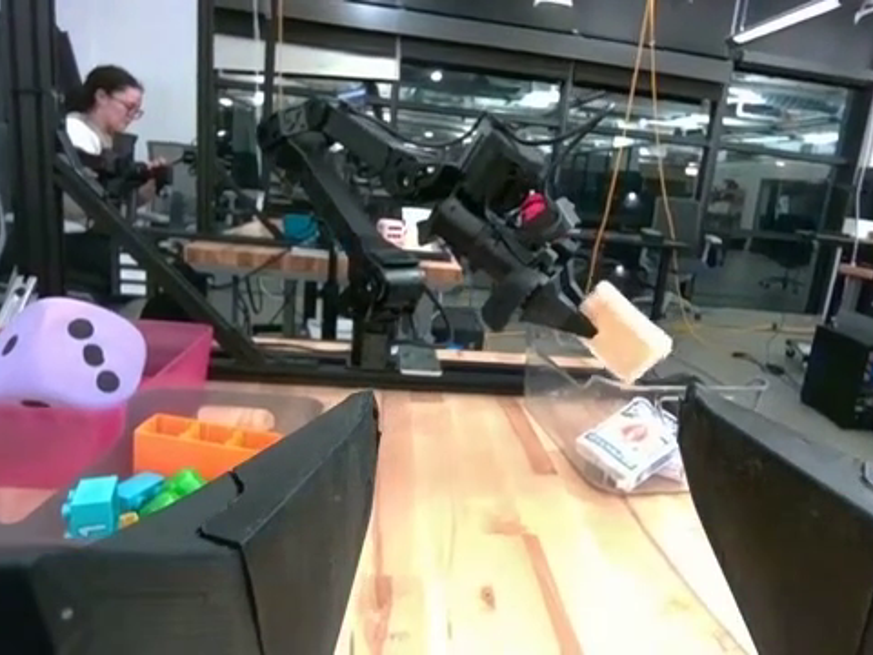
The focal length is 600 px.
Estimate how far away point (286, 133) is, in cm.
73.9
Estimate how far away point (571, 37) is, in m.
4.301
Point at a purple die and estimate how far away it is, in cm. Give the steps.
Position in the image: (66, 355)
Endpoints: (59, 403), (63, 296)
Size in the image = √((63 - 59)² + (403 - 296)²) = 107 px
Real size ≈ 7.9 cm
Depth = focal length × real size / size in the image = 600 × 7.9 / 107 = 44.3 cm
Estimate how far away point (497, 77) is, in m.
4.301
